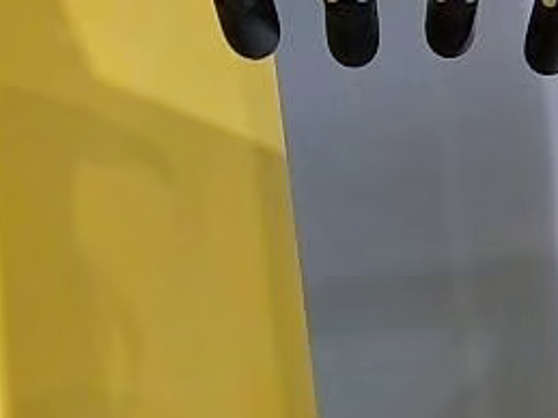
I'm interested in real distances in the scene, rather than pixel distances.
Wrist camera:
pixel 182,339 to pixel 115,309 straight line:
6 cm.
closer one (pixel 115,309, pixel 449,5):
Pixel 449,5.
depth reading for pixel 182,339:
34 cm.
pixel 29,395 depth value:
24 cm.
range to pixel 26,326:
24 cm.
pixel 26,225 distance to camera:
25 cm.
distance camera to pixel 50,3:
29 cm.
